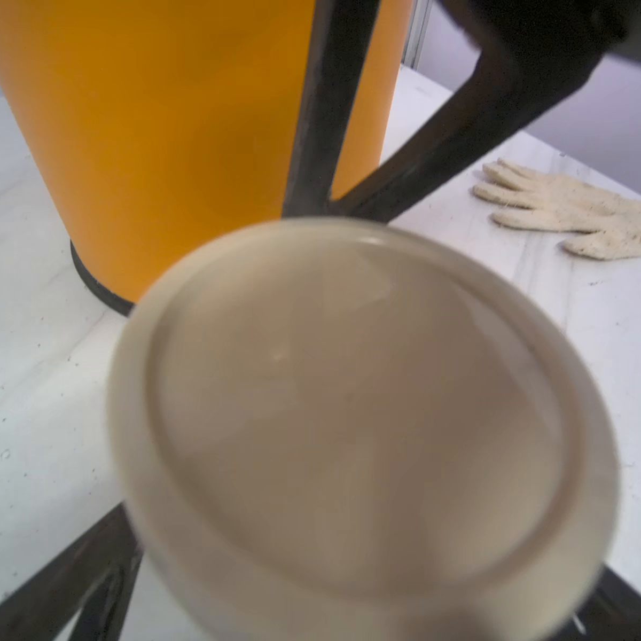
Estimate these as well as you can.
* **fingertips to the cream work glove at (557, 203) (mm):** 413
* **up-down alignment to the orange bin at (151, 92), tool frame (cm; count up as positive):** 9.7
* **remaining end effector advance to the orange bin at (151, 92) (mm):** 99
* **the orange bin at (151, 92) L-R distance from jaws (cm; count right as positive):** -6.9
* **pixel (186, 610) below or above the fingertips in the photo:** below
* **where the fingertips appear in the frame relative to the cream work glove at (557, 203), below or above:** below
